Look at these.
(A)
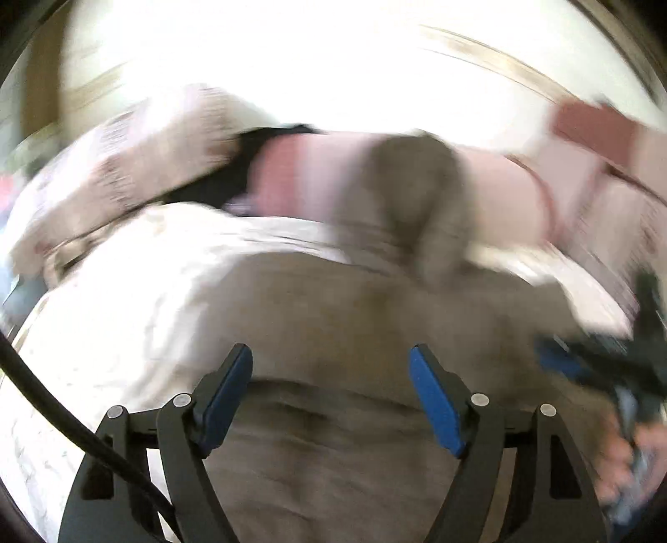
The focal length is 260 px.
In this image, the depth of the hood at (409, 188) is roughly 44 cm.
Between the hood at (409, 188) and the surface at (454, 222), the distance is 11 cm.
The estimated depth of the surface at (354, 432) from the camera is 19 cm.
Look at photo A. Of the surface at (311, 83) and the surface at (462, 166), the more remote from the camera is the surface at (311, 83).
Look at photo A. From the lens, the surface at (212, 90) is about 42 cm away.
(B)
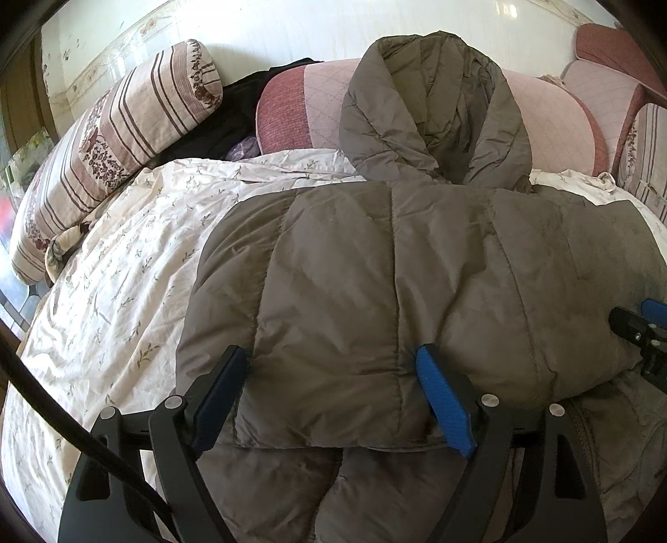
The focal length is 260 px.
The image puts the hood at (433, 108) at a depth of 29 cm.
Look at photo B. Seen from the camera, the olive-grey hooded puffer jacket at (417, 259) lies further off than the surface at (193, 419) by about 7 cm.
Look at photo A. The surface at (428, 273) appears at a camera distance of 38 cm.
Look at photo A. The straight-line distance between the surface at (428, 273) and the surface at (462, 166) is 23 cm.
